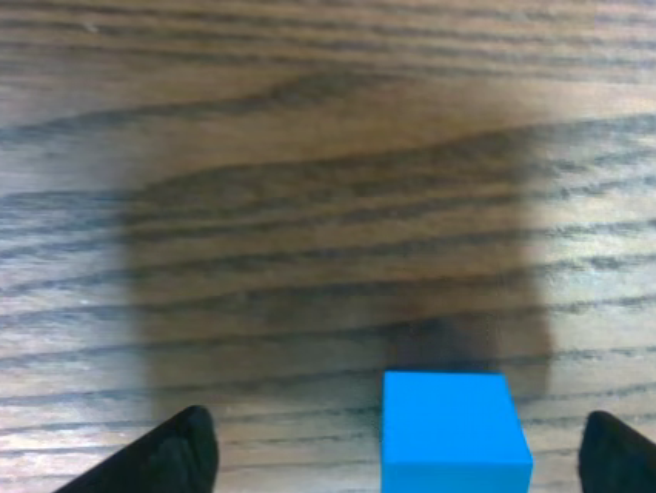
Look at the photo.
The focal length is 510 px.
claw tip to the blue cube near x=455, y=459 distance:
2 centimetres
